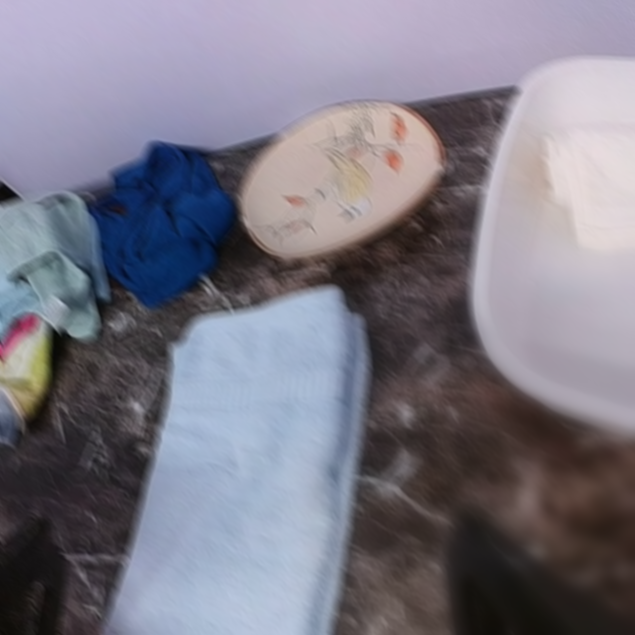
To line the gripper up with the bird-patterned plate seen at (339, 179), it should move 0.078 m right and 0.030 m up.
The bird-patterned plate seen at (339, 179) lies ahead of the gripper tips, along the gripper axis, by 0.359 m.
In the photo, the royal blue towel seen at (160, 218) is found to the left of the gripper.
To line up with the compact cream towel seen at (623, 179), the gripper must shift right.
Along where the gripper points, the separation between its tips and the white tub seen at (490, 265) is 0.146 m.
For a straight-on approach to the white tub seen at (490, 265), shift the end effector 0.124 m right and 0.019 m up.
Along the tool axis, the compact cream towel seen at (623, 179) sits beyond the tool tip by 0.180 m.
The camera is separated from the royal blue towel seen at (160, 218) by 0.458 m.
